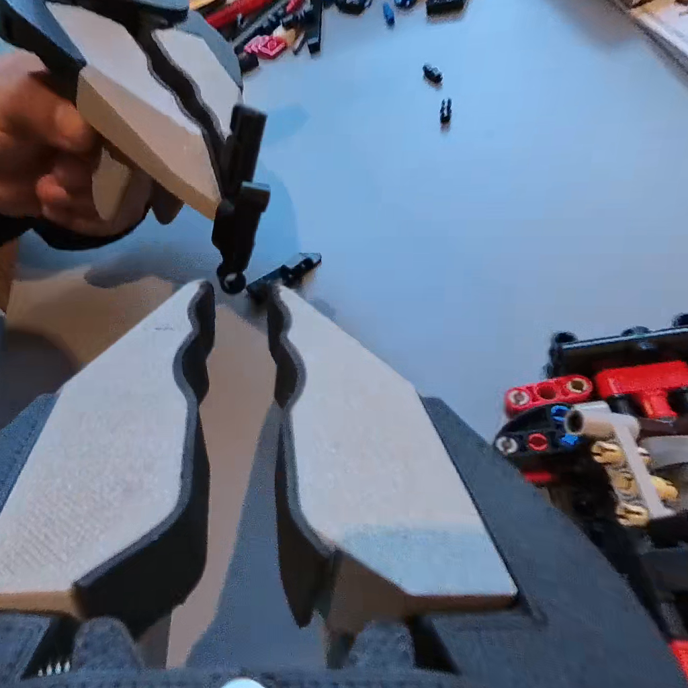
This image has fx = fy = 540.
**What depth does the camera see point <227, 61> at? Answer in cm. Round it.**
21

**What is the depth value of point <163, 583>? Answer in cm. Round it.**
7

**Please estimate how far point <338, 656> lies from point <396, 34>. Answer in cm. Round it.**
36

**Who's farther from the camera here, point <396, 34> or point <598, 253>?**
point <396, 34>

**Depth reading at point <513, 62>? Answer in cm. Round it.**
32

